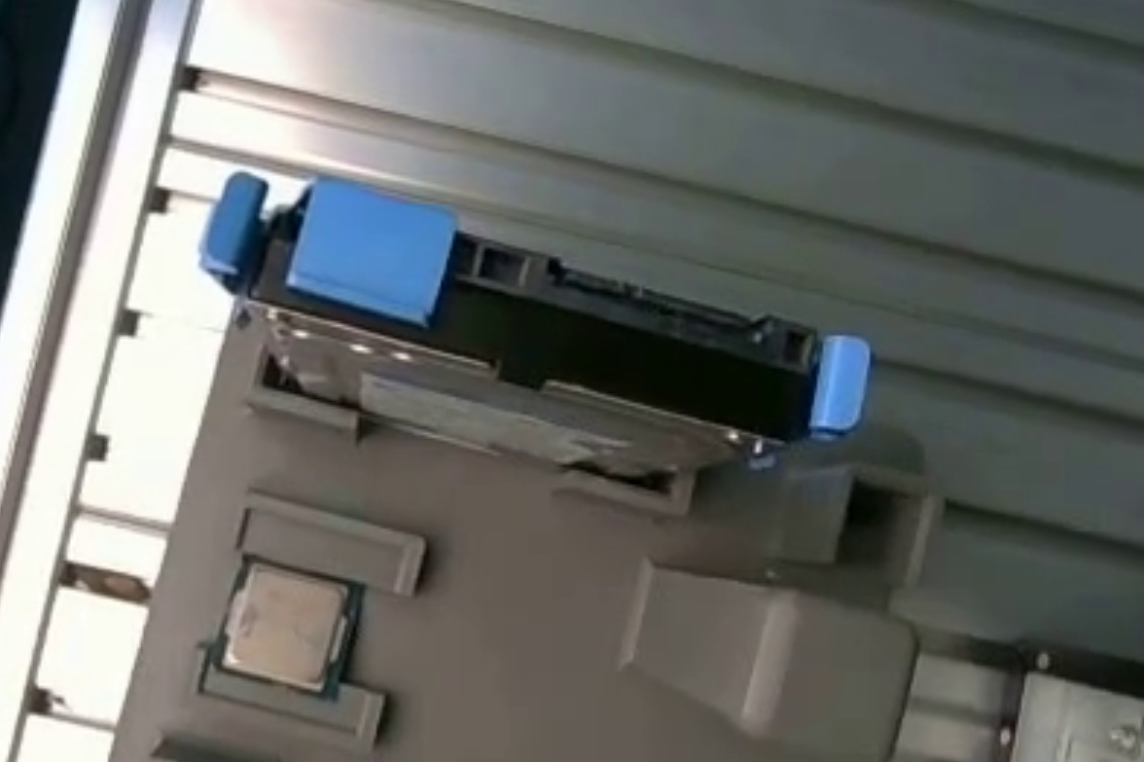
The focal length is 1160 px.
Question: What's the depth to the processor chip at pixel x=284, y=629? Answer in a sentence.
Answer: I'd estimate 33.9 centimetres.

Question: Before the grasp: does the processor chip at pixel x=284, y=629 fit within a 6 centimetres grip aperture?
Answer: Yep

